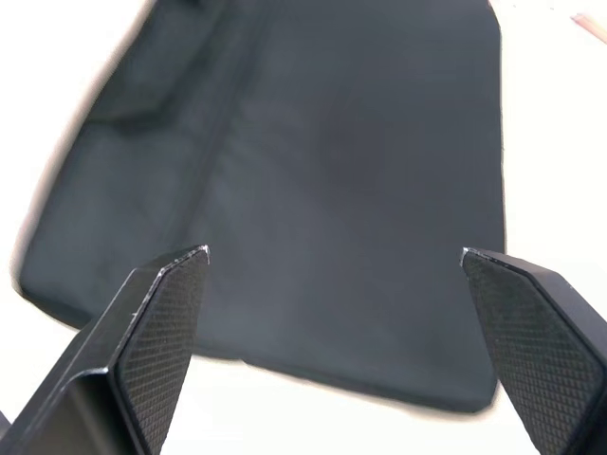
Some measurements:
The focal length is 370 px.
depth of the spot at pixel (70,182) (mm): 230
distance from the spot at pixel (81,168) to the spot at pixel (227,164) (mm): 90
estimated depth of the spot at pixel (117,118) (mm): 245
farther object (the spot at pixel (518,303) | the spot at pixel (251,375)): spot at pixel (251,375)
lens-to-spot at pixel (81,168) distance (mm): 232
the spot at pixel (490,350) distance from lens (mm): 90
the spot at pixel (227,164) camera distance (mm): 247
